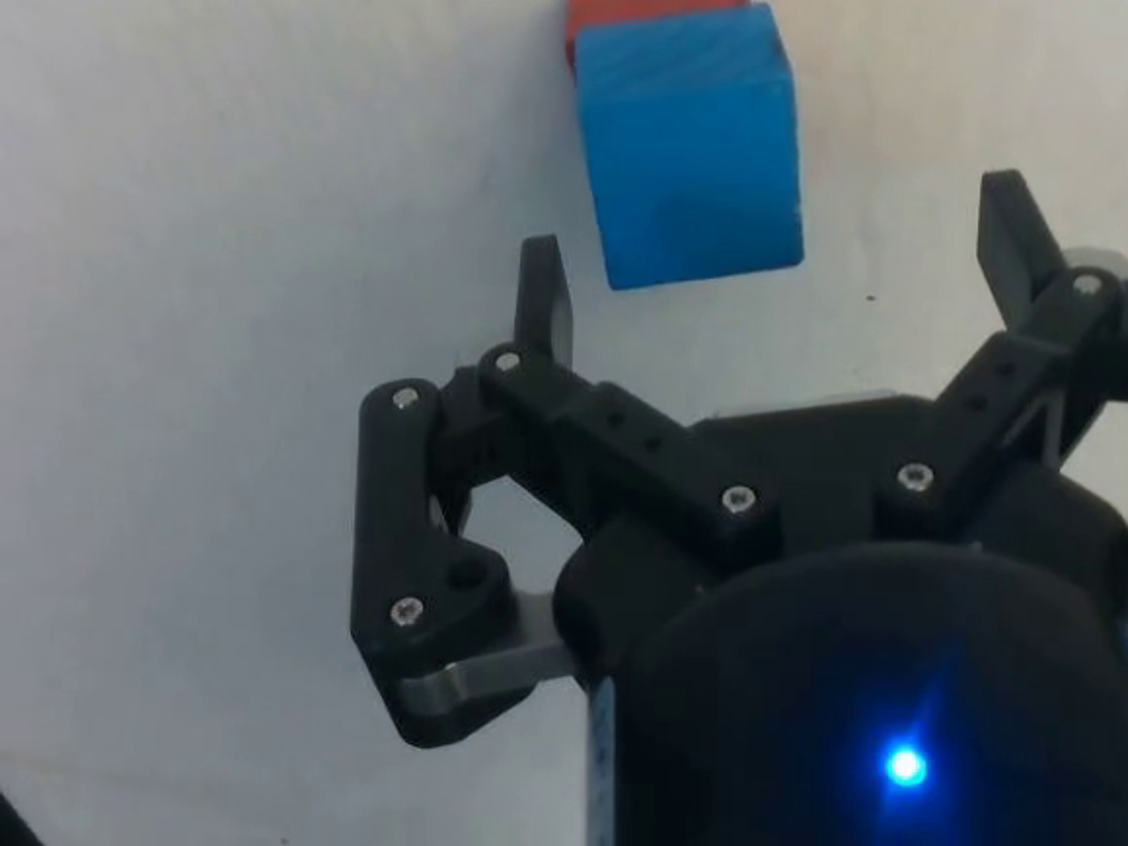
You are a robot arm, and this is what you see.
**Question:** Is the blue cube's width bigger than 20 millimetres? (yes/no)
**Answer:** Yes

**Question:** How far from the camera would you say the blue cube is? Reply in plain English.
**Answer:** The z-distance from the camera to the blue cube is 262 millimetres.

